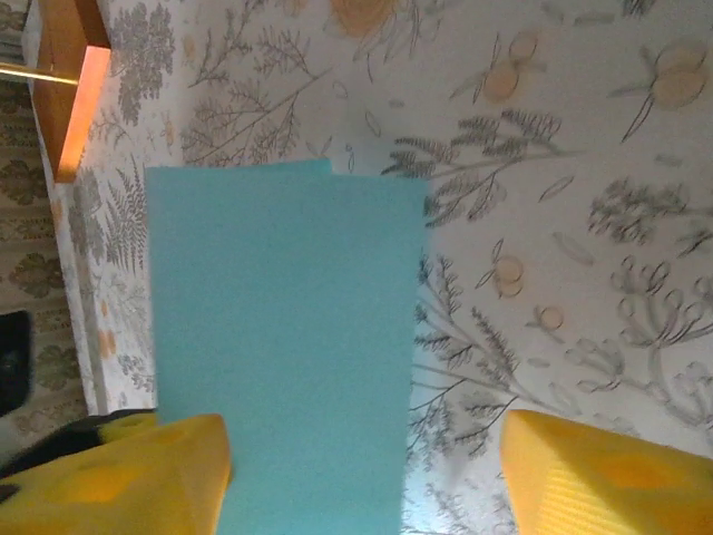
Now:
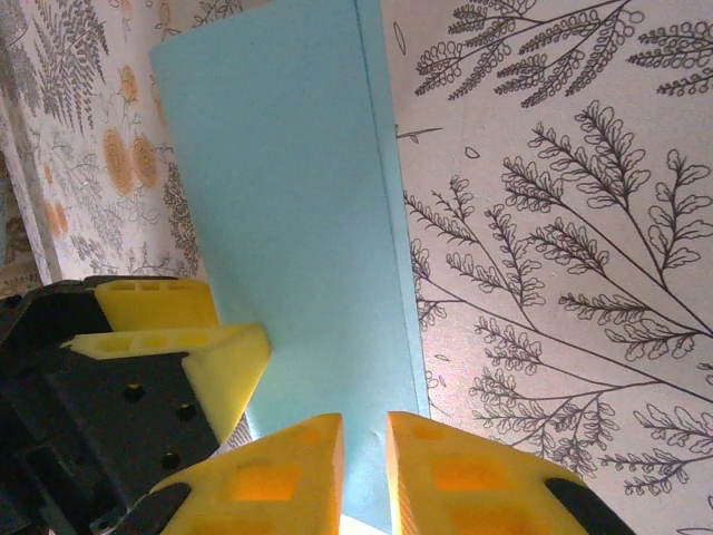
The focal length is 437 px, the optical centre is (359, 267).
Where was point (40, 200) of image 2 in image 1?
[94, 329]
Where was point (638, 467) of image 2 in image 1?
[470, 438]
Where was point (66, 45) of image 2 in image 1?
[128, 215]
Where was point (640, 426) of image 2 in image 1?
[464, 409]
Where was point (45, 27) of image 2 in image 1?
[114, 204]
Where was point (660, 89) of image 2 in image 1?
[425, 225]
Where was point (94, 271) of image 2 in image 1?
[134, 383]
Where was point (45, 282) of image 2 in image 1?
[89, 403]
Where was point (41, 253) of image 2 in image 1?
[90, 376]
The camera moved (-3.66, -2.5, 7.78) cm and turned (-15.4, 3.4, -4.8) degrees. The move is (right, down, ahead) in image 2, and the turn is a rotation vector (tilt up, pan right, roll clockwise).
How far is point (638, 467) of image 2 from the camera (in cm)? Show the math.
In image 1: (470, 438)
Lens distortion: small
Without the rotation = (470, 438) rotated by (15.4, -3.4, 4.8) degrees = (428, 318)
Disparity in x = 428 − 638 = -210 px
Pixels from centre = 428 − 359 = 69 px
Depth = (focal length × move right − pixels from centre × move ahead) / disparity = (437 × (-3.66) − 69 × 7.78) / (-210) = (-1599.42 − 536.82) / (-210) = -2136.24 / (-210) = 10.2 cm
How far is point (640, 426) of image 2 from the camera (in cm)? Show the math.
In image 1: (464, 409)
Lens distortion: small
Without the rotation = (464, 409) rotated by (15.4, -3.4, 4.8) degrees = (426, 293)
Disparity in x = 426 − 640 = -214 px
Pixels from centre = 426 − 359 = 67 px
Depth = (focal length × move right − pixels from centre × move ahead) / disparity = (437 × (-3.66) − 67 × 7.78) / (-214) = (-1599.42 − 521.26) / (-214) = -2120.68 / (-214) = 9.9 cm
